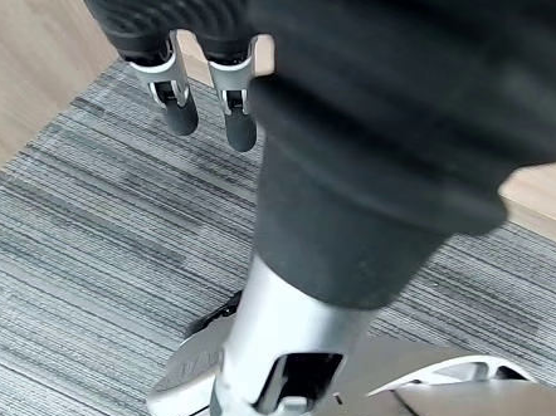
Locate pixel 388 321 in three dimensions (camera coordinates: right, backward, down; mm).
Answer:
(165, -582, 170)

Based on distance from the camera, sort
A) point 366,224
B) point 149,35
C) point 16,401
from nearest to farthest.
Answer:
point 366,224 → point 149,35 → point 16,401

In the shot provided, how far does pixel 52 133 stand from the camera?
0.618 meters

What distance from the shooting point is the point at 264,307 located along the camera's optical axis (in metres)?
0.072

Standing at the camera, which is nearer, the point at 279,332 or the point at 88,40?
the point at 279,332

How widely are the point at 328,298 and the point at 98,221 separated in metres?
0.597

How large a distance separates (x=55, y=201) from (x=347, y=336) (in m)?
0.632

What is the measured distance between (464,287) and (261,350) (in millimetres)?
602

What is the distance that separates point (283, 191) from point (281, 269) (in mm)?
15

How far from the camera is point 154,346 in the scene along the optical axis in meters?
0.557

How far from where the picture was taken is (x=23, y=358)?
1.785 feet

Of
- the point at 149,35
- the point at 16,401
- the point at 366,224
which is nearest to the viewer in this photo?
the point at 366,224

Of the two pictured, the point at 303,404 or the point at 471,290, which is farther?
the point at 471,290

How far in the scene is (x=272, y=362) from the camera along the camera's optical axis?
3.01 inches

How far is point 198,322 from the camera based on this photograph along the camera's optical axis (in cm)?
55.2

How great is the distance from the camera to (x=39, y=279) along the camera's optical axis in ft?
1.870

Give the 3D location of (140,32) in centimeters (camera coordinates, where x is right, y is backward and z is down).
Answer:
(-3.6, -10.9, -4.6)

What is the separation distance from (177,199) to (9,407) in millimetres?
381

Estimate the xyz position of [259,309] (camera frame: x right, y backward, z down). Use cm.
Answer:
(-0.3, -7.3, 1.9)

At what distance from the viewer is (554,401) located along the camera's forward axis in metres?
0.128

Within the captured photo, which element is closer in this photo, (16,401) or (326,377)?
(326,377)

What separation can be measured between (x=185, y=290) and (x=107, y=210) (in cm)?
17.2

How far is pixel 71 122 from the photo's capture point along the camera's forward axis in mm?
624
